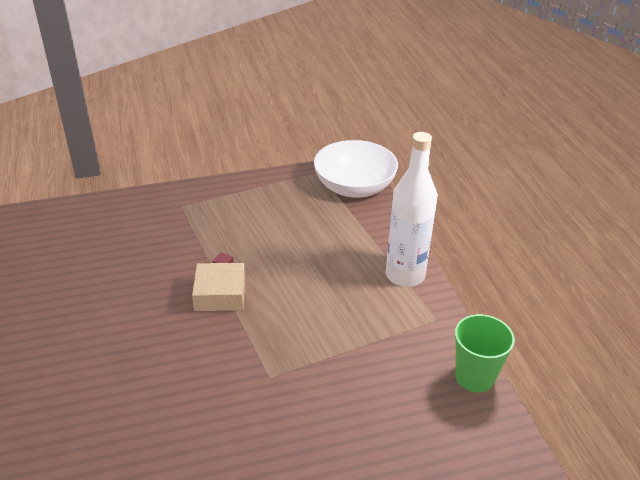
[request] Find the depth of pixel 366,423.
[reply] 1.11m
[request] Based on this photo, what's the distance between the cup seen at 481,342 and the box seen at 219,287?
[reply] 0.46m
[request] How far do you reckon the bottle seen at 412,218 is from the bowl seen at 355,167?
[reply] 0.41m
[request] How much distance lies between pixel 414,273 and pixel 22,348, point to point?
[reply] 0.69m
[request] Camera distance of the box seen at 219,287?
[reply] 1.28m
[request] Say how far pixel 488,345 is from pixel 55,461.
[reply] 0.69m
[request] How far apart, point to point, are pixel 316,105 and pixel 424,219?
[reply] 2.29m
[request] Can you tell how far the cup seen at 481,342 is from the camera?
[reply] 1.18m
